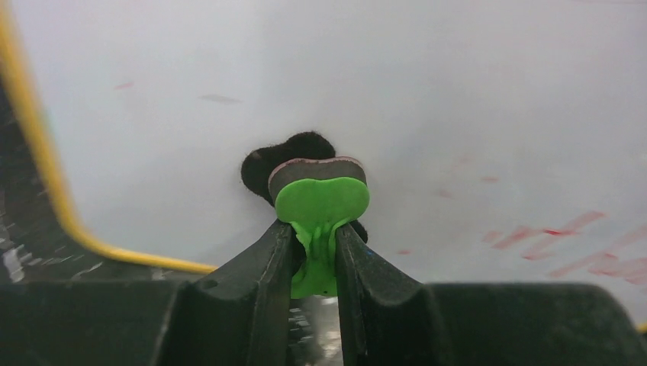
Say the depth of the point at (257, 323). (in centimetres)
Maybe 6.5 cm.
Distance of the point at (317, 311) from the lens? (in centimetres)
19.3 cm or so.
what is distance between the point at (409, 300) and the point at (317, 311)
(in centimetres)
It comes to 16.3 cm.
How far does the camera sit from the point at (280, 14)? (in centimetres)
9.7 cm or so.
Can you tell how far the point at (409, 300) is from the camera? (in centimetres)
4.1 cm from the camera.
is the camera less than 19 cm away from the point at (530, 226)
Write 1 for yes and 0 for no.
1
